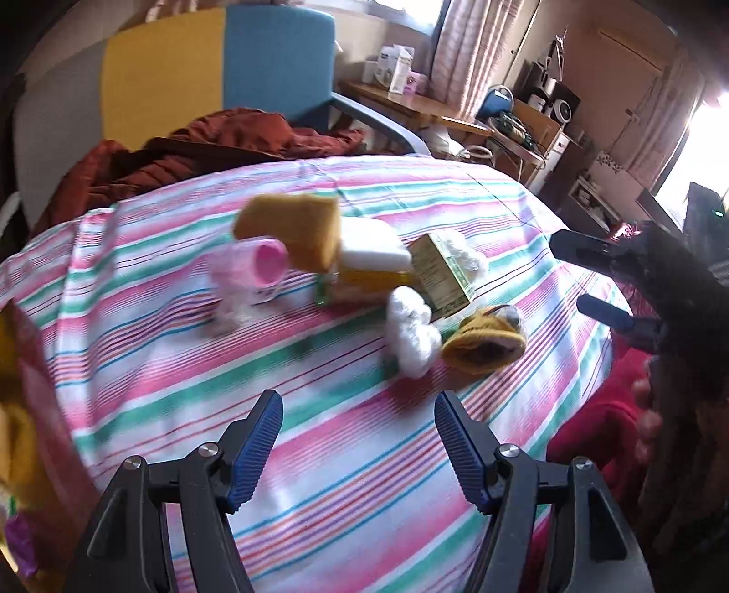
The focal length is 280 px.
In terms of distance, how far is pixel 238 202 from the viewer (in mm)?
288

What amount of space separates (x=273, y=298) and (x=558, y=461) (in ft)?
0.94

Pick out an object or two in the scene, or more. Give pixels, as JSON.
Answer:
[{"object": "bag", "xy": [23, 410]}]

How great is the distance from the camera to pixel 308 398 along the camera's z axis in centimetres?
18.4

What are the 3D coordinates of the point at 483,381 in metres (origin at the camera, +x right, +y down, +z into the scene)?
(0.107, 0.053, 0.220)

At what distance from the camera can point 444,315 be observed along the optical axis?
0.784ft

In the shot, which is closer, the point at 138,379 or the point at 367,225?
the point at 138,379

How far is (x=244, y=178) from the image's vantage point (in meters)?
0.32

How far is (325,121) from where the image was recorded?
31.44 inches

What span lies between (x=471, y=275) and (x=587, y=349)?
0.21 metres

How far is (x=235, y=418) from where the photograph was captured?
0.16 meters

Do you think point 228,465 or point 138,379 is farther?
point 138,379

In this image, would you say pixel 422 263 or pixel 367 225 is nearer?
pixel 422 263

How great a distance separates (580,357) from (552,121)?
2092mm

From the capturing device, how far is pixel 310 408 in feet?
0.59

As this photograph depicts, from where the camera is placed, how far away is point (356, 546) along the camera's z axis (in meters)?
0.13

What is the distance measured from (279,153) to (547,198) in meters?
2.54

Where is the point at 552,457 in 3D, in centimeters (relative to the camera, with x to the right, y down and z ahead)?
(17.1, 12.1, 18.1)
